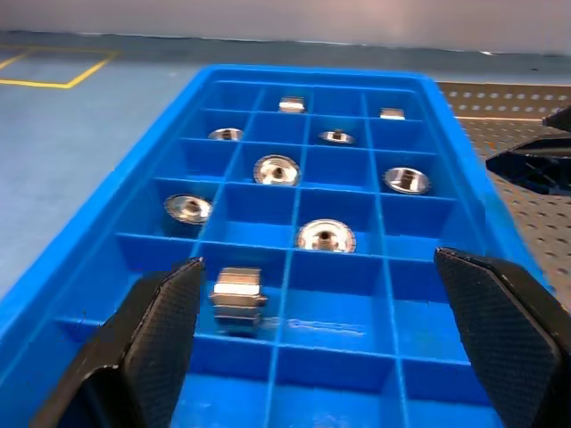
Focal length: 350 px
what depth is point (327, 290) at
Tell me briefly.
Approximately 20.9 cm.
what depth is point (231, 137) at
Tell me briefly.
Approximately 30.4 cm.
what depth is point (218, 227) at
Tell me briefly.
Approximately 22.8 cm.
